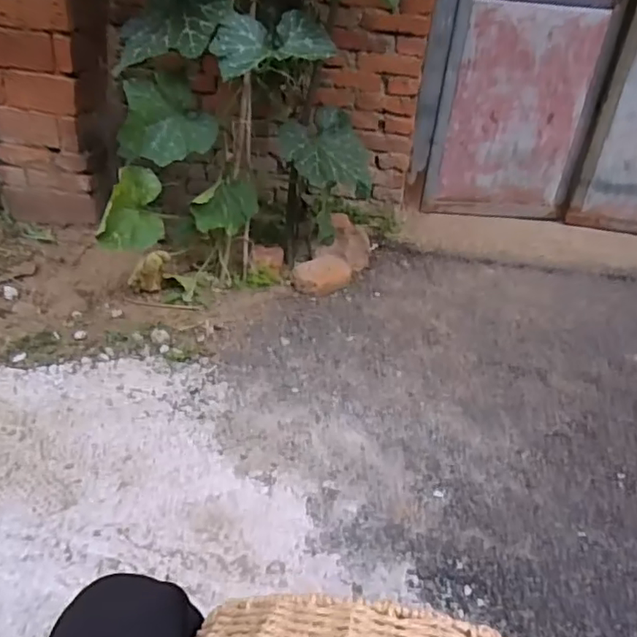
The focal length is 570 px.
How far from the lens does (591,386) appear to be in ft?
5.36

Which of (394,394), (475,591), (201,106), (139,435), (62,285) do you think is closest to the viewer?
(475,591)

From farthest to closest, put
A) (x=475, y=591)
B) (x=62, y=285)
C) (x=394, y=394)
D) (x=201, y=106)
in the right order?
(x=201, y=106)
(x=62, y=285)
(x=394, y=394)
(x=475, y=591)

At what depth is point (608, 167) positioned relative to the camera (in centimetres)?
250.5

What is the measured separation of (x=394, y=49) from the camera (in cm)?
211.8

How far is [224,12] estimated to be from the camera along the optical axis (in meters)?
1.51

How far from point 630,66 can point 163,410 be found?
2.24 metres

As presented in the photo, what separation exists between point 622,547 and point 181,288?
4.368 feet

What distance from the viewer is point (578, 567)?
108.5 cm

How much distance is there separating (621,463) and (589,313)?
30.97 inches

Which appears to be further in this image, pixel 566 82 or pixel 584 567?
pixel 566 82

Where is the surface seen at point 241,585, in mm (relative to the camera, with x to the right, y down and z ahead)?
(-132, 457, 977)

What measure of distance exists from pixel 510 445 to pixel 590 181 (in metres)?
1.67

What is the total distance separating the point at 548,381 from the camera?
1619mm

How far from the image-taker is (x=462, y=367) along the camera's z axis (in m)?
1.64

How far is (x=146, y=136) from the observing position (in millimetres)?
1600

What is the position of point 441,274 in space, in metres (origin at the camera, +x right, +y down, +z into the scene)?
(0.459, -0.165, 2.130)

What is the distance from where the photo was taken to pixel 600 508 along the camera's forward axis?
3.991 ft

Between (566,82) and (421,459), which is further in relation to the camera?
(566,82)

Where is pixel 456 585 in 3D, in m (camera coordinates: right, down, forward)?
(0.250, 0.482, 1.030)

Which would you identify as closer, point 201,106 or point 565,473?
point 565,473

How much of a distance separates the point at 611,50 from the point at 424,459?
1.99 metres

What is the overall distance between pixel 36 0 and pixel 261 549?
72.34 inches
